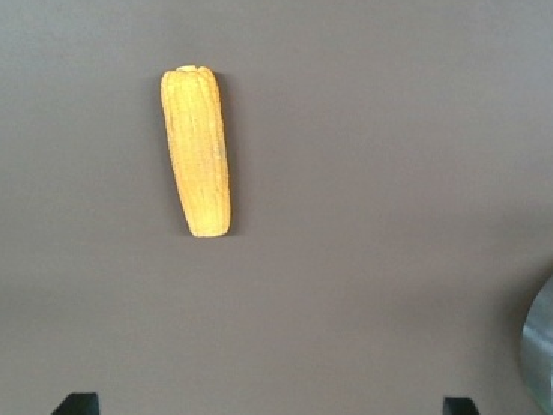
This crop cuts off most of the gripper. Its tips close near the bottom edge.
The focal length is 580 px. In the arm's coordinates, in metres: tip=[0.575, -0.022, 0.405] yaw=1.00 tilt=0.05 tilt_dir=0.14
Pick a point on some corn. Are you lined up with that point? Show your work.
Corn: at (188, 87)
Going straight down, the gripper lands at: (284, 195)
Error right in the image: about -0.081 m
Error up in the image: about 0.102 m
Image right, in the arm's axes = (cos(yaw), sin(yaw)) = (cos(1.00), sin(1.00)) = (0.540, 0.841)
Image up, in the arm's axes = (-sin(yaw), cos(yaw)) = (-0.841, 0.540)
Move = error right * image right + error up * image up = -0.081 * (0.540, 0.841) + 0.102 * (-0.841, 0.540) = (-0.130, -0.013) m
Goal = tip + move = (0.575, -0.022) + (-0.130, -0.013) = (0.445, -0.035) m
Distance to move = sqrt((-0.130)^2 + (-0.013)^2) = 0.131 m
Lined up (within 0.02 m)? 0.131 >= 0.02, so no
